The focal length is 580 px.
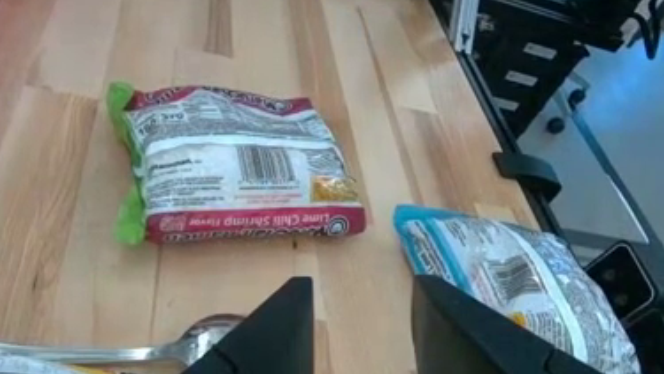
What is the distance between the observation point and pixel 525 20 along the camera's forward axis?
27.60 inches

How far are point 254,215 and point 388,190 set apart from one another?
127 millimetres

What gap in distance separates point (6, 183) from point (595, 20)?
0.698 m

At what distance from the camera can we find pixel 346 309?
1.036 feet

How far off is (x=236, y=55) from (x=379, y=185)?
155 mm

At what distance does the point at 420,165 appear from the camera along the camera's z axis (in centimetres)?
43.4

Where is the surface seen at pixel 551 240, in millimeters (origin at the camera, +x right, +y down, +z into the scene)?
(137, 34, 362)

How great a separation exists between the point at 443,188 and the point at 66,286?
0.868 ft

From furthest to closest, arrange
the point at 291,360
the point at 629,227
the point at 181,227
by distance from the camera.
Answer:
1. the point at 629,227
2. the point at 181,227
3. the point at 291,360

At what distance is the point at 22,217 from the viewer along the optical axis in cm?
28.2

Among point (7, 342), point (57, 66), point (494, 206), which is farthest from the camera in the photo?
point (494, 206)

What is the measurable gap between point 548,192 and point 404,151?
0.433ft

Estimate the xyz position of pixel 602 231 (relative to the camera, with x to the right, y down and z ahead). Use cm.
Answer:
(92.9, 15.3, 198.1)

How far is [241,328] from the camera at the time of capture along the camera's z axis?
0.080 metres

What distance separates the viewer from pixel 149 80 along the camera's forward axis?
15.40 inches

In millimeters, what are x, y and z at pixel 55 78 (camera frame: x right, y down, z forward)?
(-175, -68, 360)

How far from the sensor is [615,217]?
2.073 metres

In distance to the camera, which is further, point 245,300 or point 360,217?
point 360,217

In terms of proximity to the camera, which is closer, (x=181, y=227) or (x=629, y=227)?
(x=181, y=227)

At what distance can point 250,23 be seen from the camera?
0.488 meters

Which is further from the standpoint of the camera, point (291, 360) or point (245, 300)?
point (245, 300)

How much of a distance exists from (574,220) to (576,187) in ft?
0.668

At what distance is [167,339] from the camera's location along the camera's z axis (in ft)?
0.872
